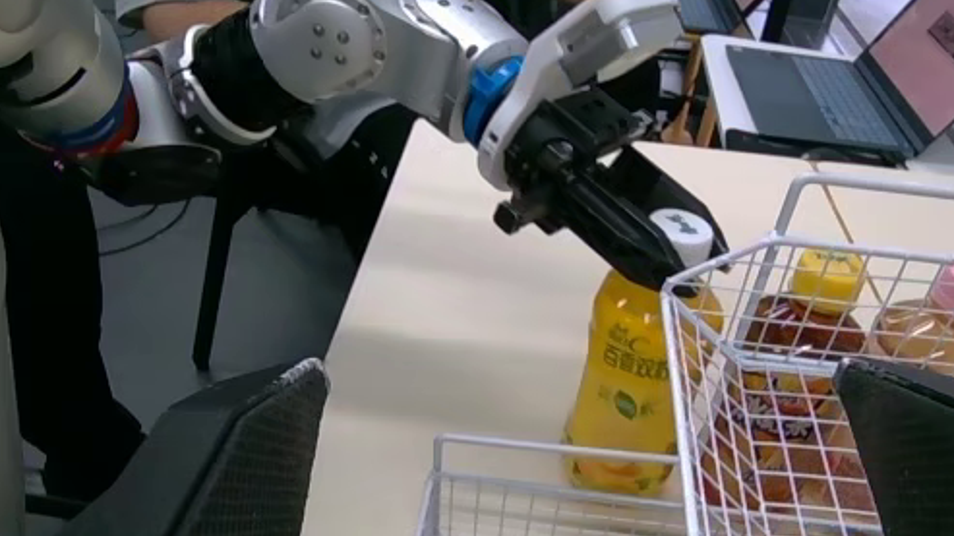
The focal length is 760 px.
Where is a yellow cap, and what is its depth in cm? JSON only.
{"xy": [829, 277], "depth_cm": 32.8}
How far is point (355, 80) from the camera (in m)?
0.384
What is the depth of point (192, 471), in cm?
6.7
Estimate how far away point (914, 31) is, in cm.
114.4
